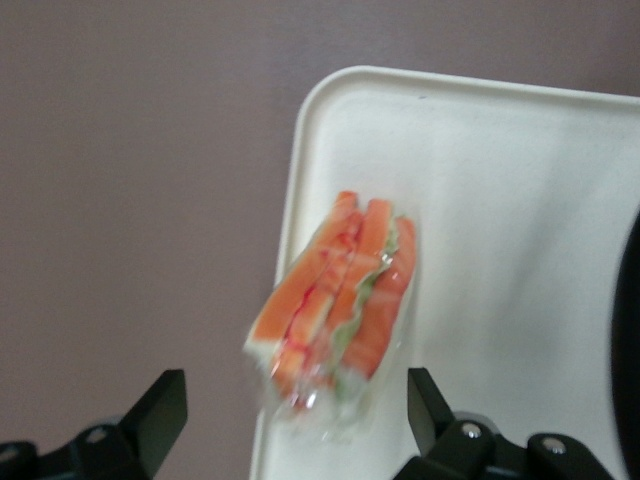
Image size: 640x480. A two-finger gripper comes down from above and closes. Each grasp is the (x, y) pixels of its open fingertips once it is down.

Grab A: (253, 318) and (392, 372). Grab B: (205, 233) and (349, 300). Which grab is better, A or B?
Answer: A

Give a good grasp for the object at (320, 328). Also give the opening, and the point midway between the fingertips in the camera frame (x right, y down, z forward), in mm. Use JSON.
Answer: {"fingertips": [[251, 286], [412, 366]], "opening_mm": 81, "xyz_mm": [2, 39, 175]}

